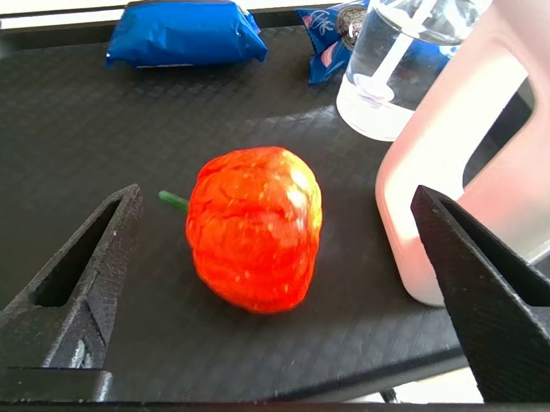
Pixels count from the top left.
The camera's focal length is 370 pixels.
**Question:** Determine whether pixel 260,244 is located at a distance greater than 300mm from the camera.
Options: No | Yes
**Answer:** No

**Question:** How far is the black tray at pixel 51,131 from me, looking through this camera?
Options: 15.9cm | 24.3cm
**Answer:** 24.3cm

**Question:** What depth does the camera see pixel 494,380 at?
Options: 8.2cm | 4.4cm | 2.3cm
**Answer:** 8.2cm

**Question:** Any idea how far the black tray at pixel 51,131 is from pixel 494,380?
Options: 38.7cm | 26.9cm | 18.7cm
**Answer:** 26.9cm

